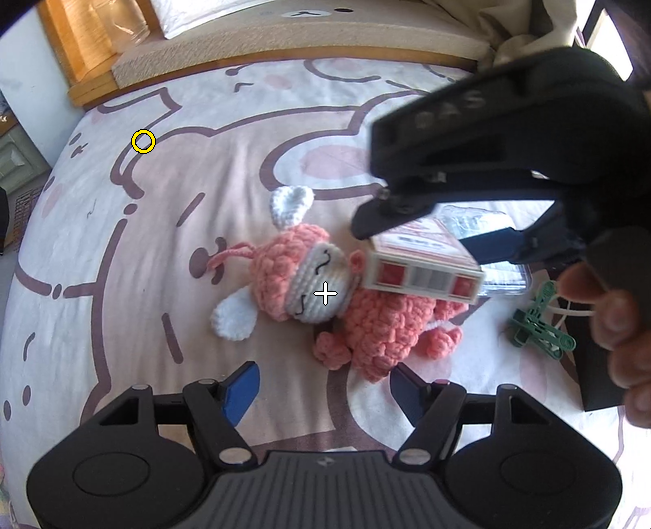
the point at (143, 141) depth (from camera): 9.9 inches.
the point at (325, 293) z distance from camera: 5.9 inches.
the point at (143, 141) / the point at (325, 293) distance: 10.7 inches.
